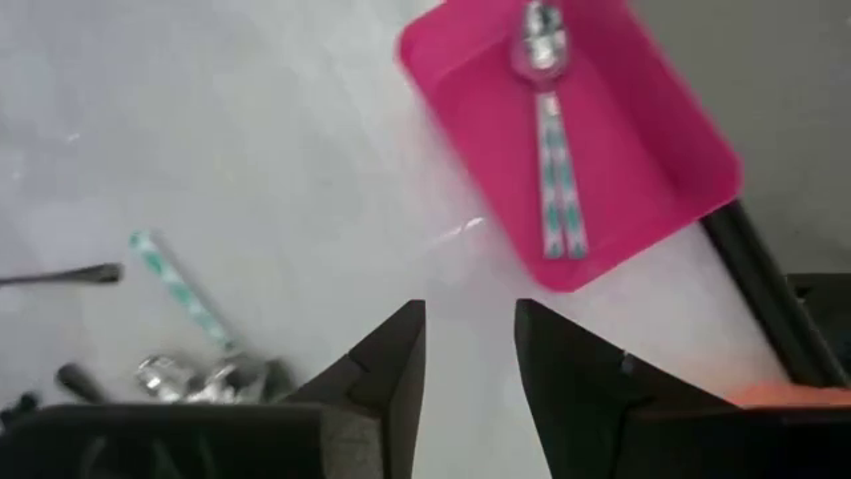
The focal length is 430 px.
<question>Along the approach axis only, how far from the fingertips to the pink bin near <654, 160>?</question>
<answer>19.6 cm</answer>
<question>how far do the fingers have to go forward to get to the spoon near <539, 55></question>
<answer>22.2 cm</answer>
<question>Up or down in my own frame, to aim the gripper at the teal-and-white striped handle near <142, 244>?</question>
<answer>down</answer>
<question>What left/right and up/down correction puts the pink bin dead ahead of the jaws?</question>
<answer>right by 14.4 cm and up by 0.6 cm</answer>
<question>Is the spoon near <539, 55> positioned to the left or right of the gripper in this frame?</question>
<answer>right</answer>
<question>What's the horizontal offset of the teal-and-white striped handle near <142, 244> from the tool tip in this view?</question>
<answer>left by 24.3 cm</answer>
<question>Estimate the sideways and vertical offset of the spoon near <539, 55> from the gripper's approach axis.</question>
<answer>right by 6.5 cm and up by 7.3 cm</answer>
